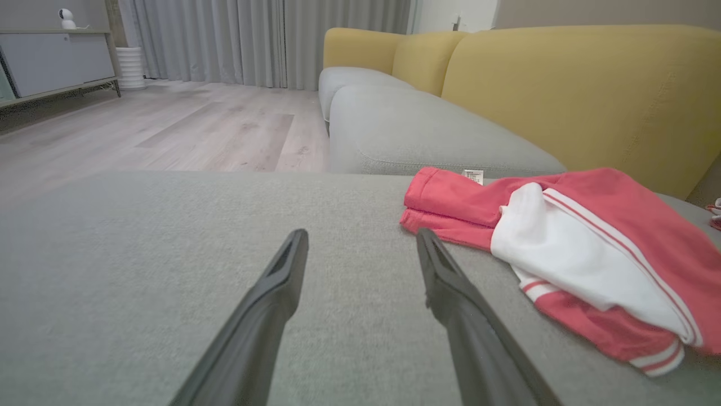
Can you see the pale curtains? Reply YES or NO.
YES.
In the actual world, the surface at (493, 115) is how far from the surface at (111, 160)?
~1.66 meters
Check whether the camera can see a wooden floor. Reply YES or NO.
YES.
